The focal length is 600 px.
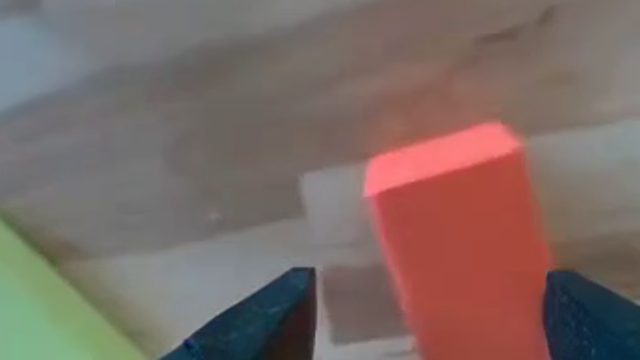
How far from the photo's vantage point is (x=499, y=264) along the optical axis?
11.0 centimetres

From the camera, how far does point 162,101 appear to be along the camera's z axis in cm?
13.9

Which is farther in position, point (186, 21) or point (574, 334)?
point (186, 21)

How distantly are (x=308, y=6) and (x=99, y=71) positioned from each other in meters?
0.05

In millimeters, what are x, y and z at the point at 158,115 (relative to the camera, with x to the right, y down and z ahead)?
(-36, -14, 140)

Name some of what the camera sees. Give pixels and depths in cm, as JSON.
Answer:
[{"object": "red bar", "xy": [466, 292], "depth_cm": 11.2}, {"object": "green block", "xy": [0, 327], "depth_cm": 14.4}]

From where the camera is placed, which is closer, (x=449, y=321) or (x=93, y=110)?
(x=449, y=321)

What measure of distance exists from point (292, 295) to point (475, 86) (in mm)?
66

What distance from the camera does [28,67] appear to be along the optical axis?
0.462 feet

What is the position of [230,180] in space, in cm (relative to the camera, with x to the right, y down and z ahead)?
(-2.0, 0.0, 14.1)

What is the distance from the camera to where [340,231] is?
141mm

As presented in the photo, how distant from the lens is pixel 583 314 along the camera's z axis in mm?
86

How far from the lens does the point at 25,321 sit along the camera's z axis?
0.14m

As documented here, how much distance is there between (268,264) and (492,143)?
0.06 m

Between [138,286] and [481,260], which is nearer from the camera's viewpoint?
[481,260]

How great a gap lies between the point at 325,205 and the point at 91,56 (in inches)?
2.39

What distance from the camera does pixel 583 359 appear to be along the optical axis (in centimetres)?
8.6

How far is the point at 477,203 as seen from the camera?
10.7 centimetres
